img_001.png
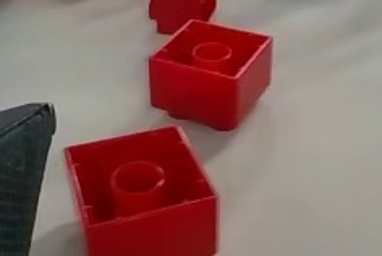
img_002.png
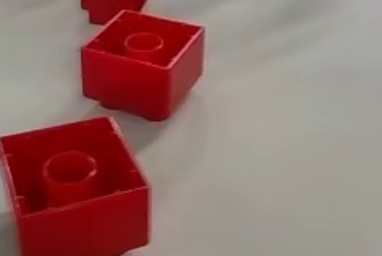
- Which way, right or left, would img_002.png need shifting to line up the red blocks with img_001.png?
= right
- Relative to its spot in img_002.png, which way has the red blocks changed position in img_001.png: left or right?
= right
